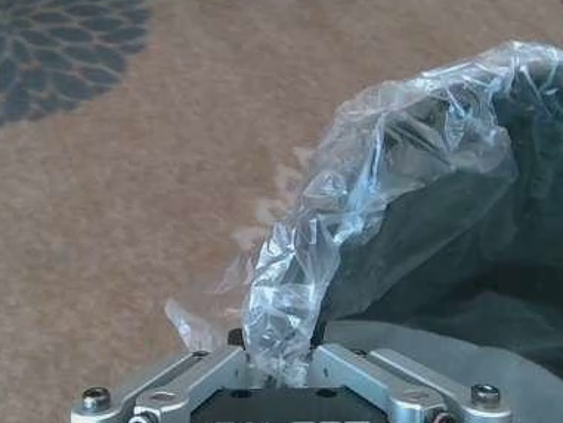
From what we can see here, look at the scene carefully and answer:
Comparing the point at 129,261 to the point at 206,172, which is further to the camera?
the point at 206,172

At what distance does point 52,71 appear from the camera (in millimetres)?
679

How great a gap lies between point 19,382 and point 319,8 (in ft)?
2.04

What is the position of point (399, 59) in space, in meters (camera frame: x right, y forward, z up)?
(0.158, 0.794, 0.204)

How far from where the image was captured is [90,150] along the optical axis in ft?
2.05

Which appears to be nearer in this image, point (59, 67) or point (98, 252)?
point (98, 252)

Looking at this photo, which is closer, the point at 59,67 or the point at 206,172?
the point at 206,172

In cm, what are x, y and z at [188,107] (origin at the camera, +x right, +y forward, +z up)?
(-11.1, 68.4, 12.4)

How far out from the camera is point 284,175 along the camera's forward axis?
65.1 cm

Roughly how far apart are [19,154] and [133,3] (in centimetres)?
28.5

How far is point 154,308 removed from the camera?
0.54 metres

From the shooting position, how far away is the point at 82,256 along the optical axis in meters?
0.56

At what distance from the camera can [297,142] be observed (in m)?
0.68

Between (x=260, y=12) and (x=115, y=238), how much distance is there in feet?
1.33

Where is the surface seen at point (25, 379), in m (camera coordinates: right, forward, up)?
(-0.218, 0.483, -0.143)

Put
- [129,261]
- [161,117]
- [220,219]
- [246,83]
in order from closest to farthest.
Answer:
[129,261] < [220,219] < [161,117] < [246,83]

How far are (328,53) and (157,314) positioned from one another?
42.7 cm

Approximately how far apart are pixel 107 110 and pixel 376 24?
40.2cm

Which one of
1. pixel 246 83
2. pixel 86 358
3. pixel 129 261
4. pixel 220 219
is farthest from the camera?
pixel 246 83

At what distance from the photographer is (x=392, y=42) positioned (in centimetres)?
81.2

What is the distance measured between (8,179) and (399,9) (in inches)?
23.27

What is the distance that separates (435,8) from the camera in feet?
2.86

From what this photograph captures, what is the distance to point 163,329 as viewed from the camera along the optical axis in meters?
0.53
